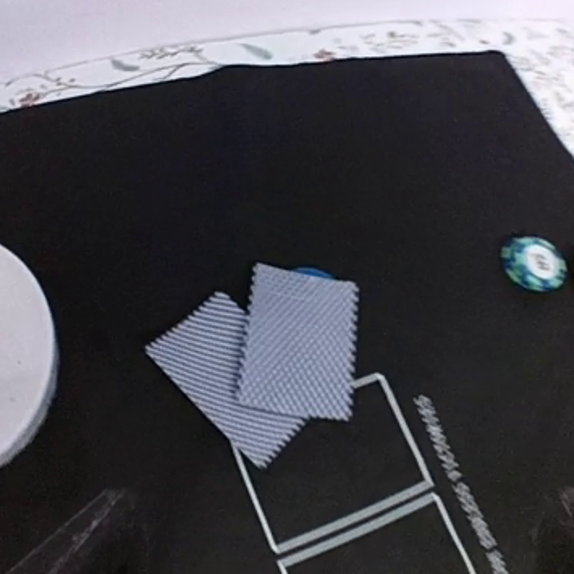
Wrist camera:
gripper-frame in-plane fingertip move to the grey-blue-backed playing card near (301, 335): Left by 0.9 inches, down by 3.6 inches.
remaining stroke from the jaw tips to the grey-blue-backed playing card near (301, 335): 7.7 inches.
